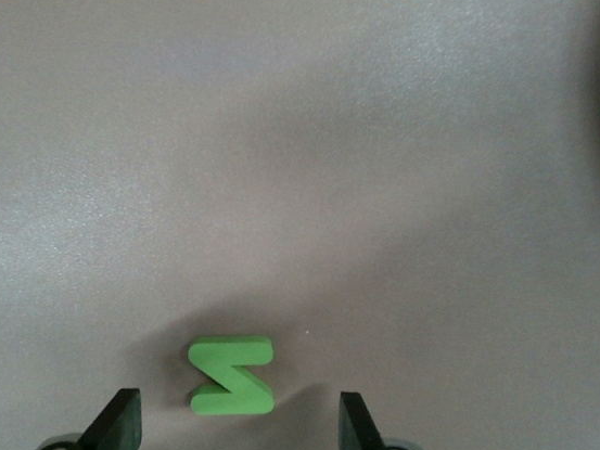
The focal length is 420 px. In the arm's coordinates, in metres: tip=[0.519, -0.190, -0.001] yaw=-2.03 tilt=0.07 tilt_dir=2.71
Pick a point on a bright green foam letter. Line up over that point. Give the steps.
Bright green foam letter: at (220, 357)
Where the gripper would land: (239, 418)
Gap right in the image: about -0.007 m
Gap up in the image: about 0.027 m
Image right, in the arm's axes = (cos(yaw), sin(yaw)) = (cos(-2.03), sin(-2.03)) = (-0.443, -0.896)
Image up, in the arm's axes = (-sin(yaw), cos(yaw)) = (0.896, -0.443)
Move = gap right * image right + gap up * image up = -0.007 * (-0.443, -0.896) + 0.027 * (0.896, -0.443) = (0.027, -0.006) m
Goal = tip + move = (0.519, -0.190) + (0.027, -0.006) = (0.546, -0.196) m
Length of the move = sqrt(0.027^2 + (-0.006)^2) = 0.028 m
Lined up already (within 0.02 m)? 0.028 >= 0.02, so no
